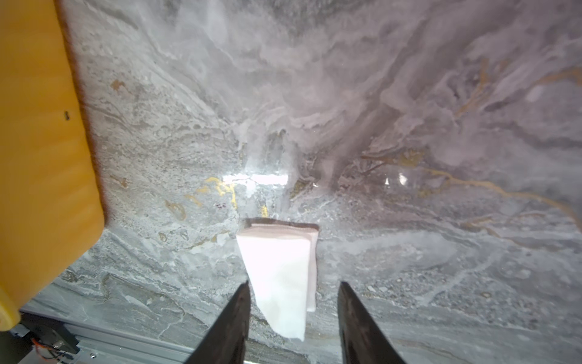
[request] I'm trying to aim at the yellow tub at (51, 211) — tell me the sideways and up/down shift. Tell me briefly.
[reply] Go 13.2 centimeters to the left and 2.3 centimeters up.
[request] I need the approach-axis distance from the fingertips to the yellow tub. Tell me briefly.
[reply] 2.9 centimeters from the fingertips.
